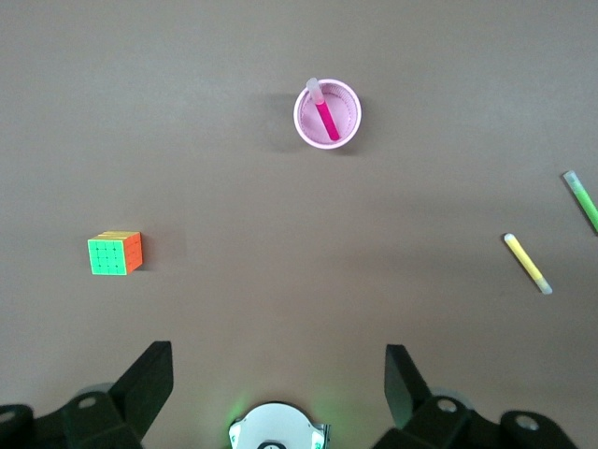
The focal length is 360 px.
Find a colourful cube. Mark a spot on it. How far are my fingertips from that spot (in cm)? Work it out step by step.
Where the fingertips would meet: at (279, 365), depth ≈ 16.4 cm
Colourful cube: at (115, 252), depth ≈ 58.6 cm
Ahead = object depth - fingertip depth = 58.6 - 16.4 = 42.2 cm
Right of the fingertips ≈ -29.3 cm
Down from the fingertips ≈ -2.4 cm
Total distance = sqrt(ahead^2 + right^2 + down^2) = sqrt(42.2^2 + (-29.3)^2 + (-2.4)^2) = 51.4 cm
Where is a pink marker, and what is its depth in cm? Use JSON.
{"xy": [316, 94], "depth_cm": 47.3}
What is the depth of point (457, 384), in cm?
68.2
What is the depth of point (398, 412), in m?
0.131
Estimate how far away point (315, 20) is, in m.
0.543
